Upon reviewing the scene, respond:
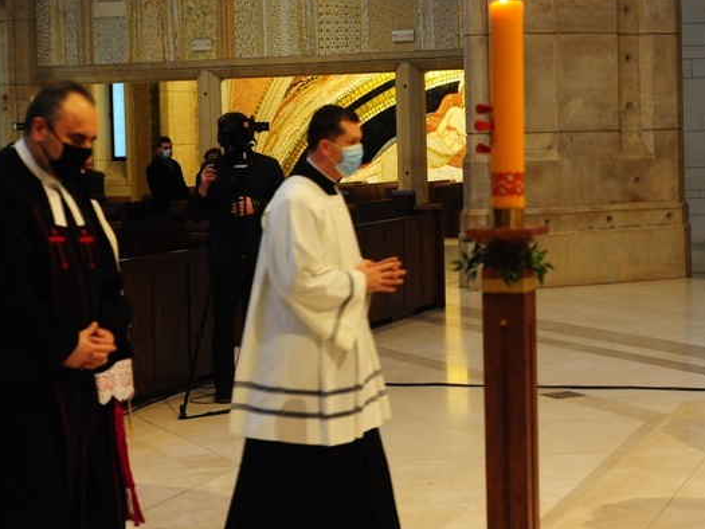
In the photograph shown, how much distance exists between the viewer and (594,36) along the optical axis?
13.9 metres

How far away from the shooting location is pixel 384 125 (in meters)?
22.7

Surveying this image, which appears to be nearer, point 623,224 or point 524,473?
point 524,473

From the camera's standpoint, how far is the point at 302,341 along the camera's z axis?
4.69 m

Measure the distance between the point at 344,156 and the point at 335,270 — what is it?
0.43 m

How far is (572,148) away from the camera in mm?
13875

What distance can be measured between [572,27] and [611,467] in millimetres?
8172

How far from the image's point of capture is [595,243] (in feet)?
45.7

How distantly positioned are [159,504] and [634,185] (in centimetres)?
915

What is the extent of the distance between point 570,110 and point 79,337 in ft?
35.3

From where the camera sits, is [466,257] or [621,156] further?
[621,156]

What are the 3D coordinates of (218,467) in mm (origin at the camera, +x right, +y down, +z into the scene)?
(-620, 939, 6575)

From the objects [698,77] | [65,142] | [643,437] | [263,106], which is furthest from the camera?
[263,106]

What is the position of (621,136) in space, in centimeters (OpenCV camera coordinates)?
(266, -127, 1415)

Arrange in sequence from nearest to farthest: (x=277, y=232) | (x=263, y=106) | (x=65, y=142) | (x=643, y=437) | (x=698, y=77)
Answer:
(x=65, y=142)
(x=277, y=232)
(x=643, y=437)
(x=698, y=77)
(x=263, y=106)

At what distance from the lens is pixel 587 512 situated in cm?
559

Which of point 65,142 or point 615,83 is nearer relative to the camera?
point 65,142

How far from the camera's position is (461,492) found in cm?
603

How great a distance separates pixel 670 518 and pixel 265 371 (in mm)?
1775

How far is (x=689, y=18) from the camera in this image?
18582 millimetres

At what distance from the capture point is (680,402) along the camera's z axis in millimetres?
7964

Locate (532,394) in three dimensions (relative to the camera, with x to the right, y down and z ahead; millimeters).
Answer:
(525, 378, 4168)

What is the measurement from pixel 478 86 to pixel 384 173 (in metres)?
9.20
